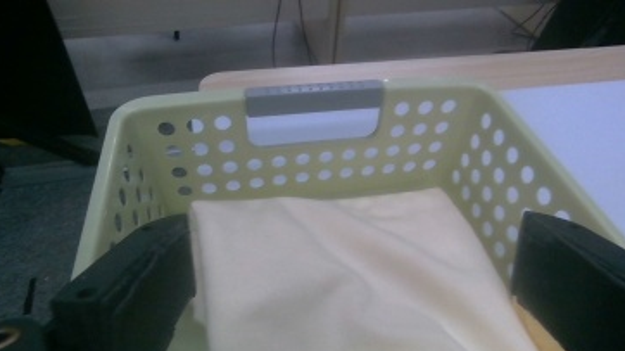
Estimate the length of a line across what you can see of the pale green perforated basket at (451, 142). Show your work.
Actual size ≈ 21.1 cm
Edges: (98, 175), (571, 179)
Size in the image = √((571 − 98)² + (179 − 175)²) = 473 px
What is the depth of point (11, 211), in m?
1.039
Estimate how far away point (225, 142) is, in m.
0.214
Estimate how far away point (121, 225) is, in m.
0.162
